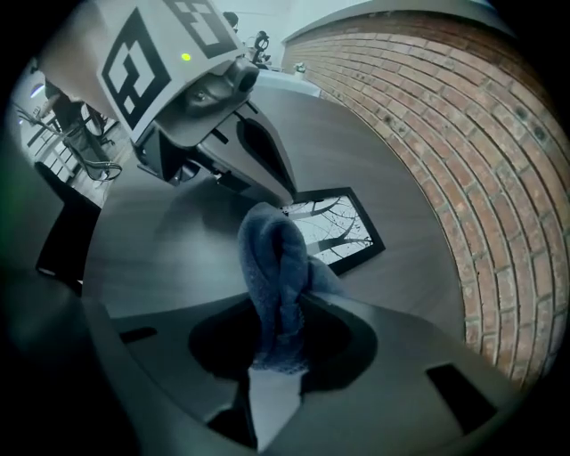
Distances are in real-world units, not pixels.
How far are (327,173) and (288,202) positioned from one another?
0.464 ft

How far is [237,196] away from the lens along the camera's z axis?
0.563ft

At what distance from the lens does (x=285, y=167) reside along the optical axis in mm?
139

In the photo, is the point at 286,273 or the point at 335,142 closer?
the point at 286,273

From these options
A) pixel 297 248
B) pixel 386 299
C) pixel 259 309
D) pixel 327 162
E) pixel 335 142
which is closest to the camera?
pixel 259 309

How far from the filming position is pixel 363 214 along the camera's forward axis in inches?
7.79

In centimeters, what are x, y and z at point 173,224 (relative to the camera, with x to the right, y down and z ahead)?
(-13.4, -0.1, 13.5)

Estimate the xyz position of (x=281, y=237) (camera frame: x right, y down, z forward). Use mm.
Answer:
(-2, 9, 103)

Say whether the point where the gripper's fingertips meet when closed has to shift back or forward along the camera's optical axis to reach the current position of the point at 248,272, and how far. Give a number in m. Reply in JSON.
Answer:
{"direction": "back", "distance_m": 0.022}

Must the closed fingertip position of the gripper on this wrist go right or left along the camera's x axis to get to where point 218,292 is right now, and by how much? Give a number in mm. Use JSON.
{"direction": "left", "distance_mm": 58}

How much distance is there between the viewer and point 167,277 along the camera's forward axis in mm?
110

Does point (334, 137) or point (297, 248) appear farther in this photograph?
point (334, 137)

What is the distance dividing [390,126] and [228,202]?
707mm

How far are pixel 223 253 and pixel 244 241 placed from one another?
0.197 ft

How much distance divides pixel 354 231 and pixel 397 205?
182 millimetres

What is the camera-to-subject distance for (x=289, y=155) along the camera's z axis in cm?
23.6

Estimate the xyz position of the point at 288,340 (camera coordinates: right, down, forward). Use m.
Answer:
(0.003, 0.087, 0.084)

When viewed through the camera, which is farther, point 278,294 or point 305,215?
point 305,215

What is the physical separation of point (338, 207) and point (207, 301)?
0.203 m

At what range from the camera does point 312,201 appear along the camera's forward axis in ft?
0.600

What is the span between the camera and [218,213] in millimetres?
155

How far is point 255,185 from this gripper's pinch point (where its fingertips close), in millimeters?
89

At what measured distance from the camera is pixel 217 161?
0.275ft

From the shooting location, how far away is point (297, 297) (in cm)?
9.2

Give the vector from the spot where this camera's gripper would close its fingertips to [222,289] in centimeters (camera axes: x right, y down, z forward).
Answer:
(-5.5, 1.1, 1.4)

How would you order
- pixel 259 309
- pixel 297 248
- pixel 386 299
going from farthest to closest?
pixel 386 299 > pixel 297 248 > pixel 259 309

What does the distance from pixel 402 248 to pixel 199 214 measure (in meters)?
0.325
